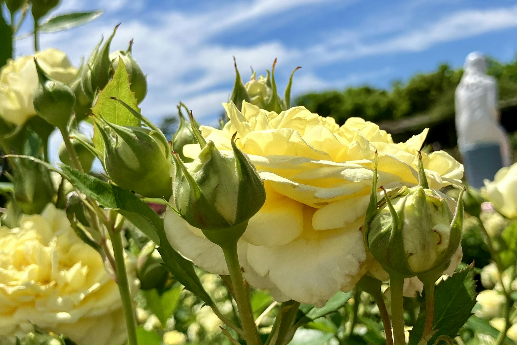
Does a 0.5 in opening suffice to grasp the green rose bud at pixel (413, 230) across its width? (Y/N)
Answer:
N
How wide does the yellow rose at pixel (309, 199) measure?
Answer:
3.4 in
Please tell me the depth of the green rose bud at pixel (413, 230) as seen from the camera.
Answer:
10.0 in
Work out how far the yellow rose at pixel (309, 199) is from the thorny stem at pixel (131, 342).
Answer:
5.1 in
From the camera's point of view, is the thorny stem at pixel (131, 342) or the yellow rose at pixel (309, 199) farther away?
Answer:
the thorny stem
